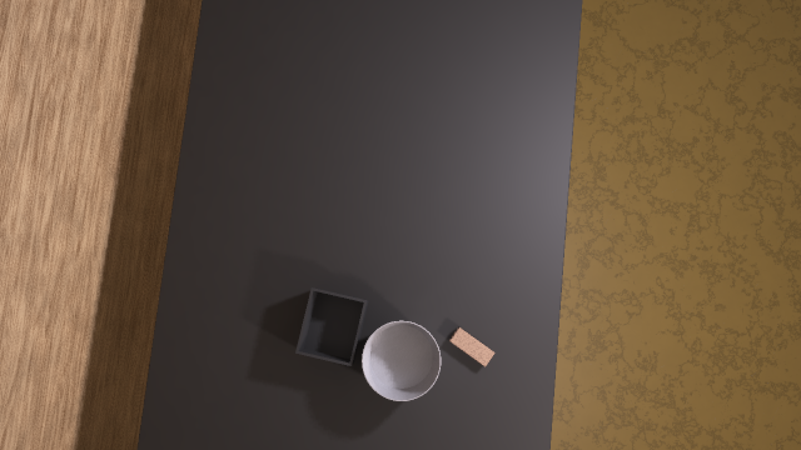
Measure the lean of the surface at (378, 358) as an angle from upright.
90°.
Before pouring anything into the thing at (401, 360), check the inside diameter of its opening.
111 mm.
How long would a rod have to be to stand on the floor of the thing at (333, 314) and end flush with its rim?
51 mm.
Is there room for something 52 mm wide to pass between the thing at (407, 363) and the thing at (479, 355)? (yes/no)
No.
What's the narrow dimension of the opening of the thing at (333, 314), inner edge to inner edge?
76 mm.
